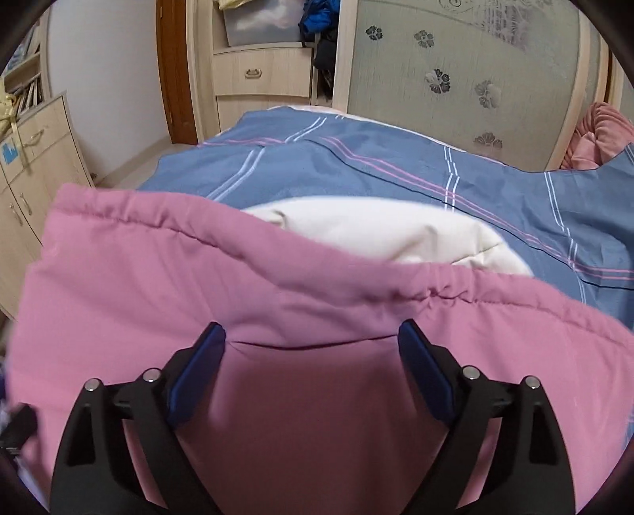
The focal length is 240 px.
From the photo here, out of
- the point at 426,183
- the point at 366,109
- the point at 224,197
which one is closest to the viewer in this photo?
the point at 224,197

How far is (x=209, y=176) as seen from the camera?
0.35 meters

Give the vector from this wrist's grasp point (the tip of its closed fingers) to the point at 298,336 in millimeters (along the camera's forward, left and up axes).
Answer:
(-1, 10, -6)

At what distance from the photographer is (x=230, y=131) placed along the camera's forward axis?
1.701ft

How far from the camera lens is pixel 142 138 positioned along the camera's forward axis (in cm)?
135.4

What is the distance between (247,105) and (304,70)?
0.984ft

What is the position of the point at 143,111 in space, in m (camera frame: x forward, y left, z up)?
(1.239, 1.278, 1.099)

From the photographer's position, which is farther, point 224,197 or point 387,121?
point 387,121

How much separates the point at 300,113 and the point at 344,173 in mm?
379

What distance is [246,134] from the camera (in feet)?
1.56

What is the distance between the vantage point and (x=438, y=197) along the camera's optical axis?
343 millimetres

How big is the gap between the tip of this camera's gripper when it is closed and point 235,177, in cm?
29.2

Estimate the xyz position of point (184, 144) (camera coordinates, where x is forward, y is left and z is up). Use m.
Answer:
(1.669, 1.079, 0.945)

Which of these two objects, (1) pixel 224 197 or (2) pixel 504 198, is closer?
(1) pixel 224 197

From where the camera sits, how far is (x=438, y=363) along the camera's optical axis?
0.249 ft

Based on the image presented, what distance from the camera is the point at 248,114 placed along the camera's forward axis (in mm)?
575

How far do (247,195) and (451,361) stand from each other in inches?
11.67

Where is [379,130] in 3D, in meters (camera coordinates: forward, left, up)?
(0.486, -0.148, 0.289)

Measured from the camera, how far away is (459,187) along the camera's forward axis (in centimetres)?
36.4

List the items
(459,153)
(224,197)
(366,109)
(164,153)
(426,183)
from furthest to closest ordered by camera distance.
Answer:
(164,153) → (366,109) → (459,153) → (426,183) → (224,197)

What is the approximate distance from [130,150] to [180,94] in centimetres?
56.4

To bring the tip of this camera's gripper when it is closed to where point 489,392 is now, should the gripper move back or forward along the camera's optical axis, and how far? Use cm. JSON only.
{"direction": "back", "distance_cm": 7.4}

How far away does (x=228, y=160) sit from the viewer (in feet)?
1.25

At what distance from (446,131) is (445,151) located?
213mm

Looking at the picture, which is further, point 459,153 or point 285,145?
point 459,153

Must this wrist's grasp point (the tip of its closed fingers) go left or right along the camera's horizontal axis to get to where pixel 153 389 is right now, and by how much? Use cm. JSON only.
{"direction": "left", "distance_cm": 5.4}

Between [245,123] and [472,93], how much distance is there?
2.201 feet
